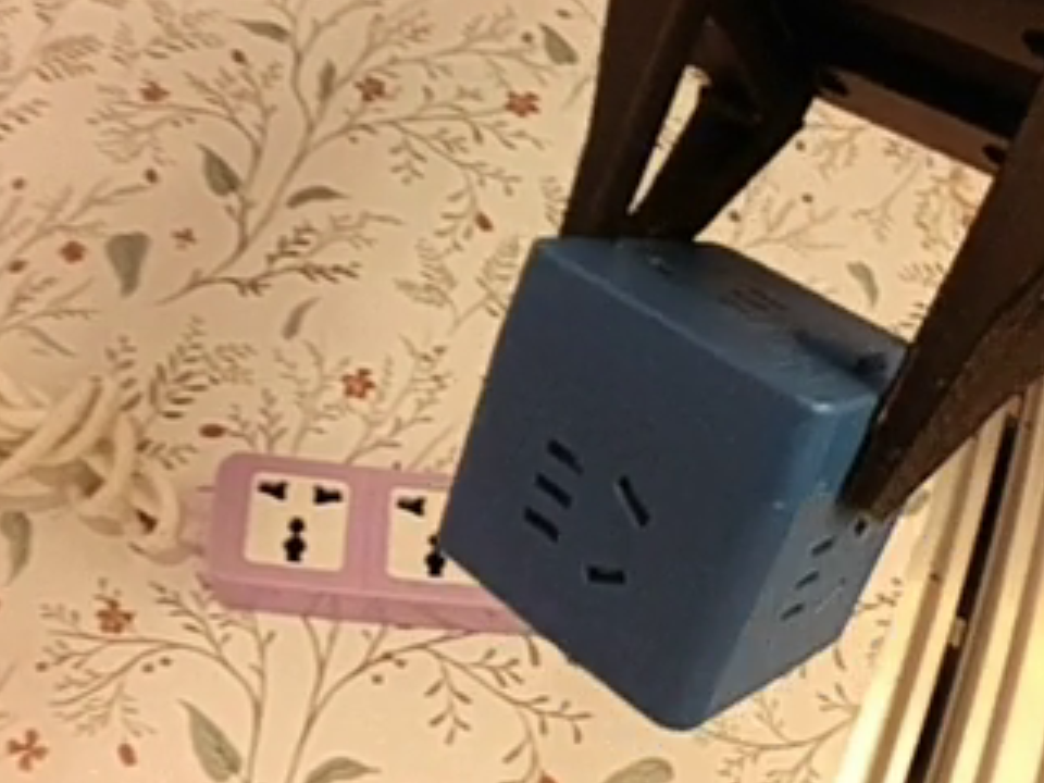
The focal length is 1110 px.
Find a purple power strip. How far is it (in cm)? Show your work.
Pixel: (324, 539)
Edge pixels: (361, 622), (377, 469)
Apparent size = sqrt((377 - 361)^2 + (622 - 469)^2) = 154 px
Real size ≈ 5.4 cm
Distance = focal length * real size / apparent size = 1110 * 5.4 / 154 = 38.9 cm
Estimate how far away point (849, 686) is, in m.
0.425
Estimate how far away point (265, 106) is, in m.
0.498
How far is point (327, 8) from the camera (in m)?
0.544
